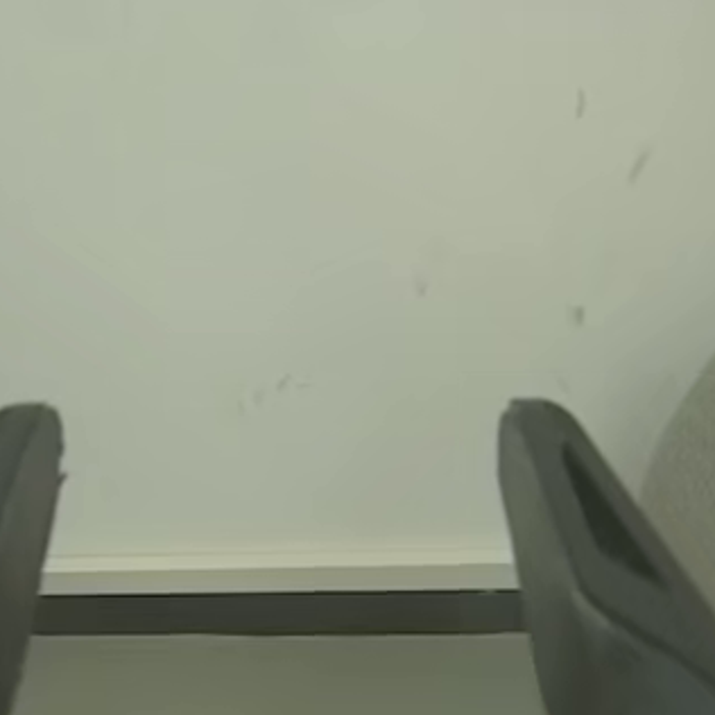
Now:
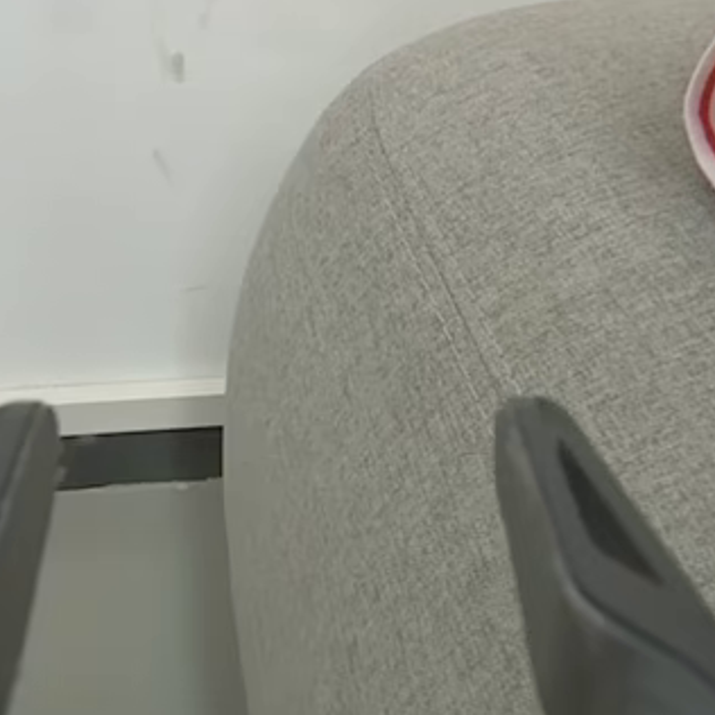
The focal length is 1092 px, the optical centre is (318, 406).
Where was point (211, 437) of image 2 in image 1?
hidden
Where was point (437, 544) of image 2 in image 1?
out of view
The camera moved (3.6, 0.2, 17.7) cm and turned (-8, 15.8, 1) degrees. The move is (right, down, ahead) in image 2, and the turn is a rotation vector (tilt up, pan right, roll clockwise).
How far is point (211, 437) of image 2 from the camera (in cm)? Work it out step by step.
In image 1: hidden, so can't triangulate
Depth ≈ 58.3 cm
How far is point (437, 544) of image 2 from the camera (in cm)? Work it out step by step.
In image 1: out of view, so can't triangulate
Depth ≈ 21.4 cm
